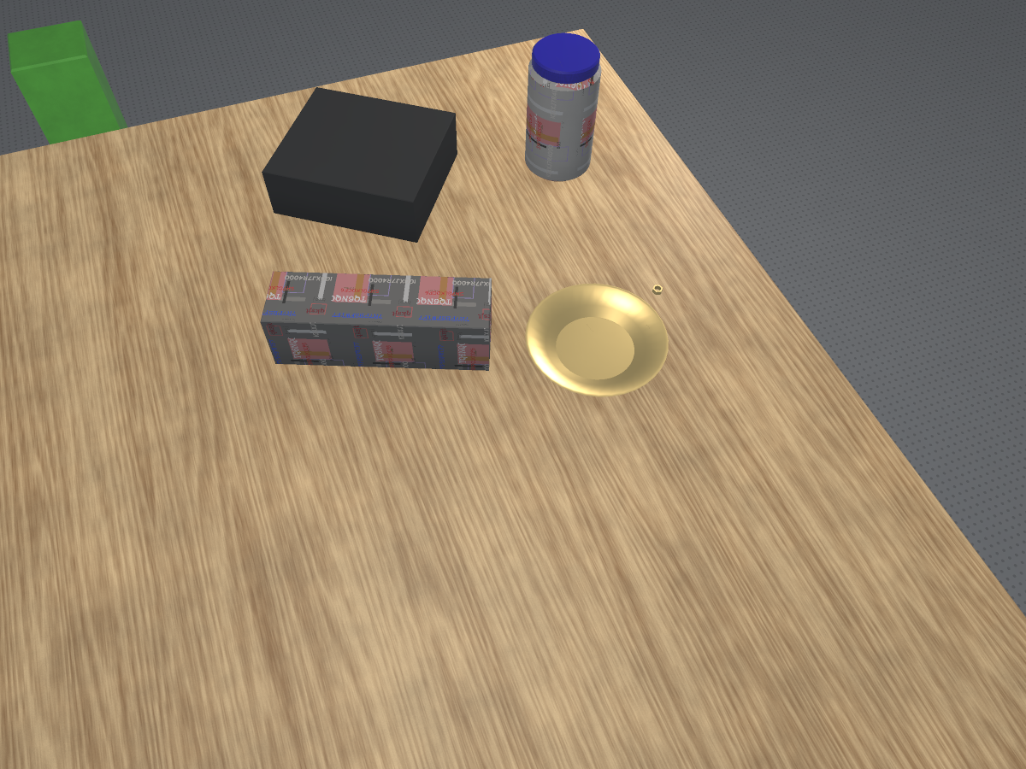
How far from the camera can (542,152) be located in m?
0.957

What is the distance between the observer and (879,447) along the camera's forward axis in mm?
793

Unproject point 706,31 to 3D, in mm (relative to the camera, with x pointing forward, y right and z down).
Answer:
(2532, 586, -1070)

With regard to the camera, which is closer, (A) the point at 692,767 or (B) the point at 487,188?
(A) the point at 692,767

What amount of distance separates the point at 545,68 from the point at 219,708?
0.676 meters

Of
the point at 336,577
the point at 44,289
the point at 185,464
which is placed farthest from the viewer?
the point at 44,289

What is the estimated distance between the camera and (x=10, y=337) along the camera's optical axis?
846 millimetres

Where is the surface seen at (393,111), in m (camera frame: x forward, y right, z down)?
(0.964, -0.137, -0.315)

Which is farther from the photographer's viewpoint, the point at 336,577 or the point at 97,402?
the point at 97,402

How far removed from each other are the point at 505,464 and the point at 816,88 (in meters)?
2.047

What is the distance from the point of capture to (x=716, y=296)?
895 mm

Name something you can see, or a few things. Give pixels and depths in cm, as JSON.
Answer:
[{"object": "jar", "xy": [562, 106], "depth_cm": 89.8}, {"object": "box", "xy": [362, 164], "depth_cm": 91.2}]

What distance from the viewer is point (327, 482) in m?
0.760

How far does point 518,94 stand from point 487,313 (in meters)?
0.429

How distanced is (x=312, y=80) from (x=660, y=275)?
1779 millimetres

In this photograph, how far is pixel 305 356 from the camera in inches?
32.35

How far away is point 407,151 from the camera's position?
0.925 metres

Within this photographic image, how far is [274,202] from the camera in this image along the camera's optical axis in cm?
93.7
